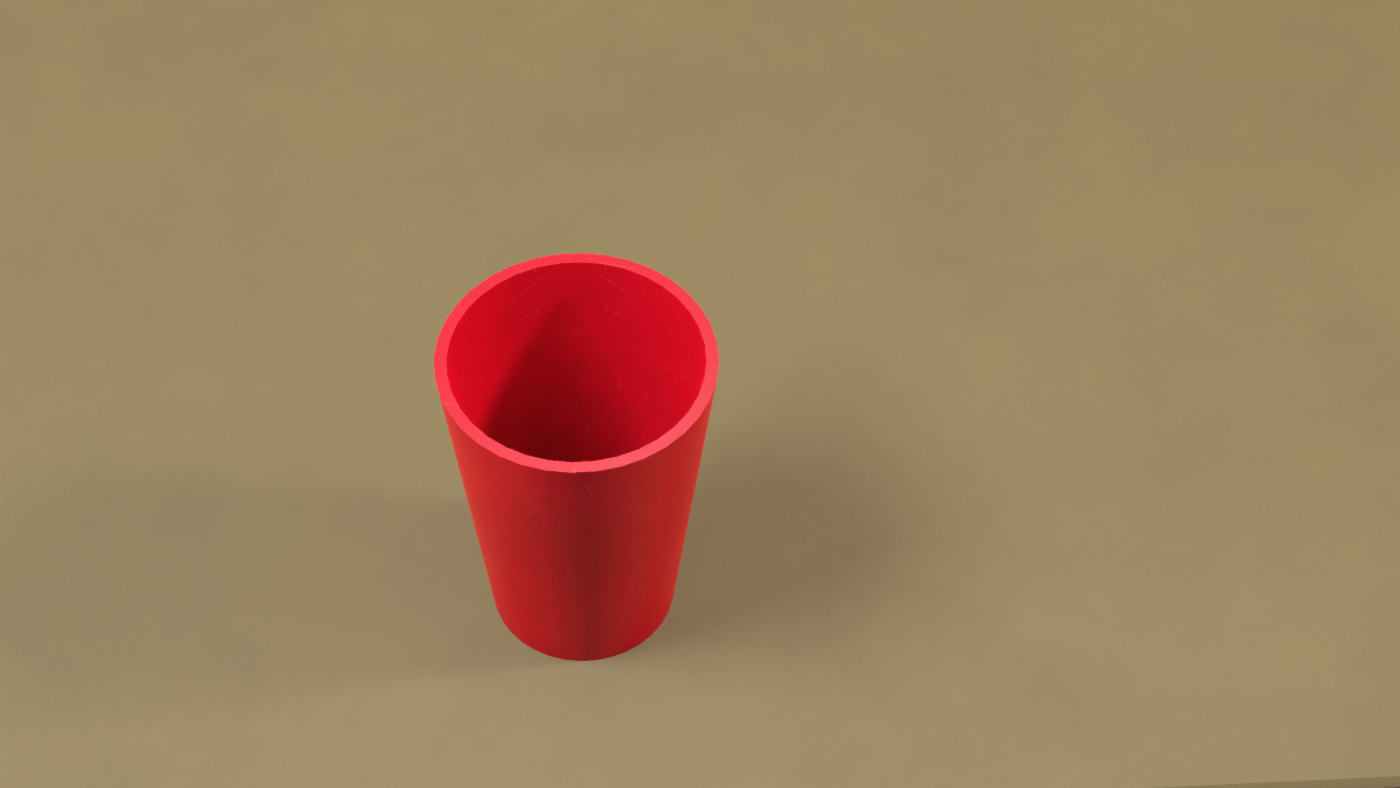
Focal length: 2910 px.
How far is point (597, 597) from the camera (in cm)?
72.7
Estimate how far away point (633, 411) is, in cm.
74.8
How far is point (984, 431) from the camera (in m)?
0.804
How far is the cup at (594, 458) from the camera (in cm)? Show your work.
Physical span: about 6.2 cm
Edges: (449, 430), (696, 479)
Apparent span = sqrt((696 - 449)^2 + (479 - 430)^2) = 252 px
Depth = focal length * physical span / apparent span = 2910 * 6.2 / 252 = 71.6 cm
